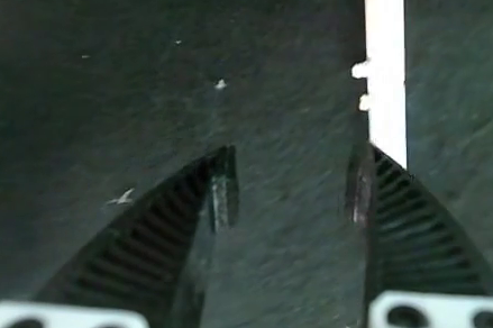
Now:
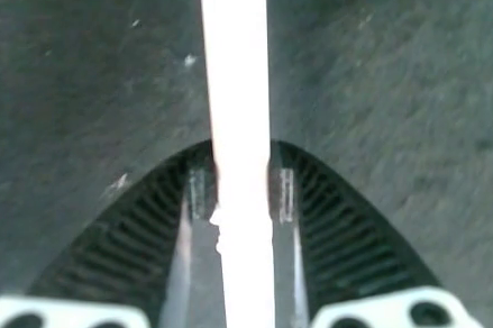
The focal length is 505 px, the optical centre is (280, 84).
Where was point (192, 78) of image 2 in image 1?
[218, 102]
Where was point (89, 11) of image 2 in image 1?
[138, 24]
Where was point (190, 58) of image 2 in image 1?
[221, 84]
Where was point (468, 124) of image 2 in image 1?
[440, 175]
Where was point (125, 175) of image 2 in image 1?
[128, 192]
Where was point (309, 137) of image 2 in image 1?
[309, 172]
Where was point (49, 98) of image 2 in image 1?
[73, 102]
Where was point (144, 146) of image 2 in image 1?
[154, 163]
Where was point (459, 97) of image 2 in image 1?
[437, 150]
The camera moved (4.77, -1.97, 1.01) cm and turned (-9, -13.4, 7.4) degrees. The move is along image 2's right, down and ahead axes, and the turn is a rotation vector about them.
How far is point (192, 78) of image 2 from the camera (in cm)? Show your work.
Match in image 1: (218, 102)
Lens distortion: small
Without the rotation = (218, 102) rotated by (9, 13.4, -7.4) degrees = (334, 22)
Disparity in x = 334 - 192 = 142 px
Pixels from centre = 334 - 280 = 54 px
Depth = (focal length · move right - pixels from centre · move ahead) / disparity = (505 · 4.77 - 54 · 1.01) / 142 = (2408.85 - 54.54) / 142 = 2354.31 / 142 = 16.6 cm
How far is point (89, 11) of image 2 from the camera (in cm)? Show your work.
Match in image 1: (138, 24)
Lens distortion: small
Without the rotation = (138, 24) rotated by (9, 13.4, -7.4) degrees = (246, -43)
Disparity in x = 246 - 89 = 157 px
Pixels from centre = 246 - 280 = -34 px
Depth = (focal length · move right - pixels from centre · move ahead) / disparity = (505 · 4.77 - (-34) · 1.01) / 157 = (2408.85 - (-34.34)) / 157 = 2443.19 / 157 = 15.6 cm
